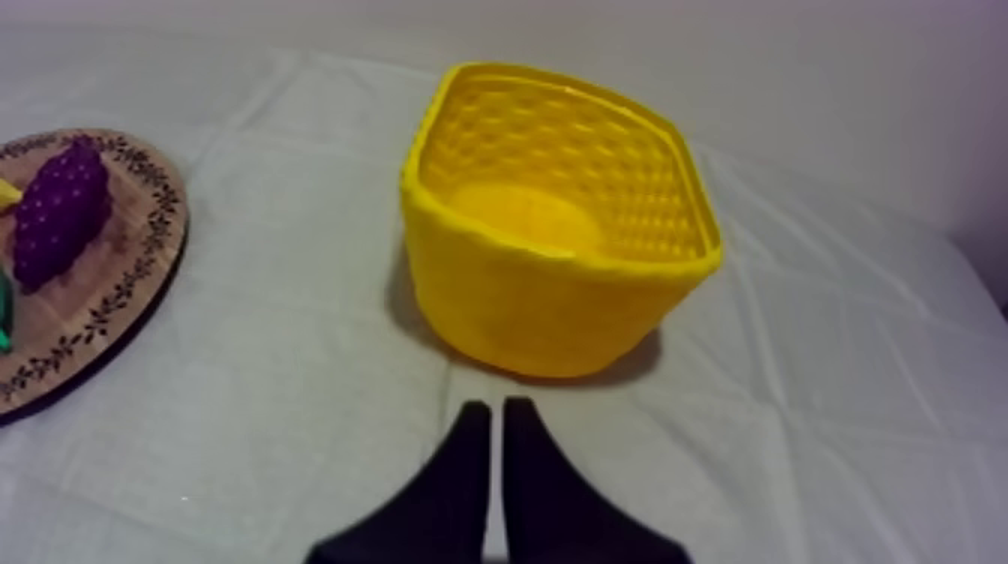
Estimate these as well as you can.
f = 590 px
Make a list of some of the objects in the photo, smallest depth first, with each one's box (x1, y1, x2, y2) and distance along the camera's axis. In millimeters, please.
1. brown decorated plate: [0, 129, 188, 424], 269 mm
2. purple toy grapes: [14, 136, 111, 292], 296 mm
3. yellow basket: [402, 63, 722, 376], 465 mm

